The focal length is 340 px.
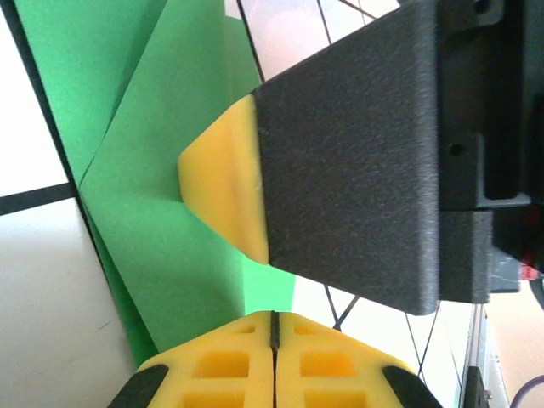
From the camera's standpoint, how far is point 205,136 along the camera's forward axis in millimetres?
81

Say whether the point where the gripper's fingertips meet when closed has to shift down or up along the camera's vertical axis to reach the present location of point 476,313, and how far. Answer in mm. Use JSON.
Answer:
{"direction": "down", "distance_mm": 129}

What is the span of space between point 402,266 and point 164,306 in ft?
0.23

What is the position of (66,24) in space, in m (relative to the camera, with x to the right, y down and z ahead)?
(-0.056, -0.050, 0.091)

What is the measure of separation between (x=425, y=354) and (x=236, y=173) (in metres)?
0.29

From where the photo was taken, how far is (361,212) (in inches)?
2.48

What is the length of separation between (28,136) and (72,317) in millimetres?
44

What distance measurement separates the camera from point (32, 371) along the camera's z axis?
0.07m

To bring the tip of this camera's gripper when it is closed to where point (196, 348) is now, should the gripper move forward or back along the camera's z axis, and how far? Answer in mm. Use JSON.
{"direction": "back", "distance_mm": 23}

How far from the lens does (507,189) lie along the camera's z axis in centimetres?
6.3

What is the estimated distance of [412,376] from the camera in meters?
0.06

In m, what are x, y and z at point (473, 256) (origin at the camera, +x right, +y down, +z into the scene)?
(0.038, 0.010, 0.063)

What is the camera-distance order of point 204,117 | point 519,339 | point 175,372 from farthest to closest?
point 519,339
point 204,117
point 175,372

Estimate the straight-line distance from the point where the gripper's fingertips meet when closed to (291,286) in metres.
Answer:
0.06

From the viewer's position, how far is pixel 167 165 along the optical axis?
109mm

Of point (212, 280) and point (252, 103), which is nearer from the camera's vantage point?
point (252, 103)

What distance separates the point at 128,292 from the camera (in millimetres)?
92

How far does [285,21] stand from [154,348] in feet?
0.59

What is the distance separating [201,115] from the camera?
0.410 ft

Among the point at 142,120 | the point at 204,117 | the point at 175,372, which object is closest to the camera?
the point at 175,372

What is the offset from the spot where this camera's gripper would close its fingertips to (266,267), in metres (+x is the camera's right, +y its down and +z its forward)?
(-0.003, -0.009, 0.045)

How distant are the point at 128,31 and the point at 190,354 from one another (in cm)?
9.8

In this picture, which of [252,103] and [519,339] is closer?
[252,103]

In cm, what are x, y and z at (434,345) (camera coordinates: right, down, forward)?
(15.3, 13.0, 31.1)

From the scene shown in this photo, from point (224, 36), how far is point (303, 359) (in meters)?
0.13

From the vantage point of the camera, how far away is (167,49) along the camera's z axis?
4.63 inches

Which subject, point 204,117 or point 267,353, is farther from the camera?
point 204,117
